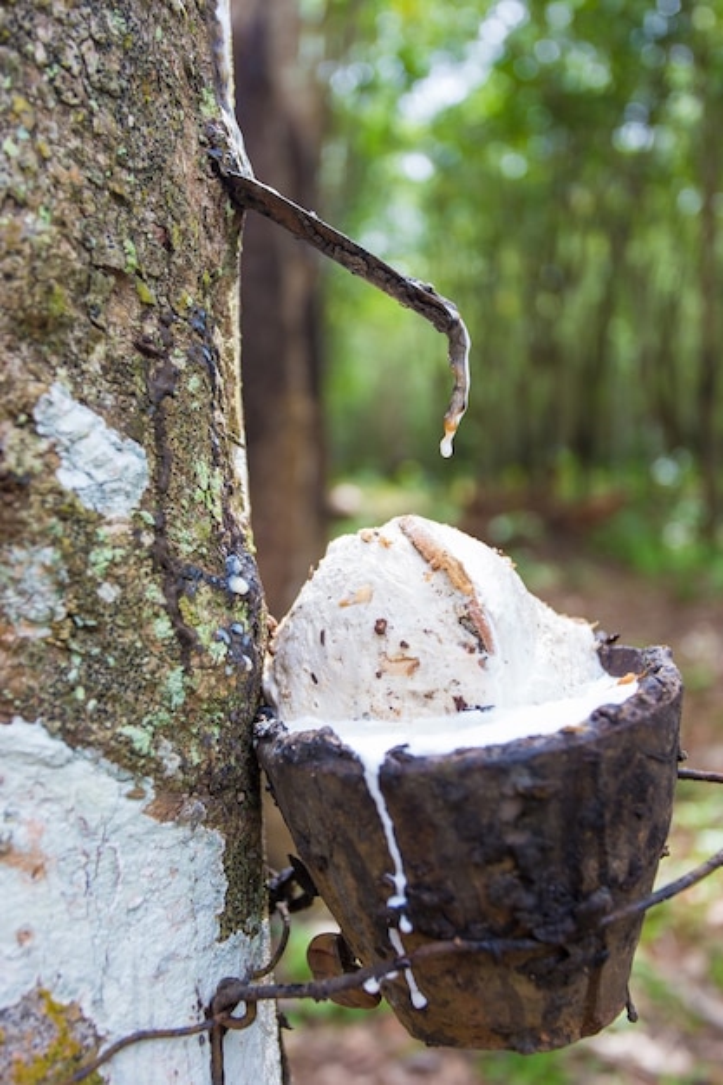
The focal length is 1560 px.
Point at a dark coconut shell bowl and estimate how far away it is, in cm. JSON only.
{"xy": [496, 862], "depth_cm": 47.7}
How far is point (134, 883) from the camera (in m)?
0.490
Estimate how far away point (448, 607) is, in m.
0.536
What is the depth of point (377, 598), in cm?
53.8
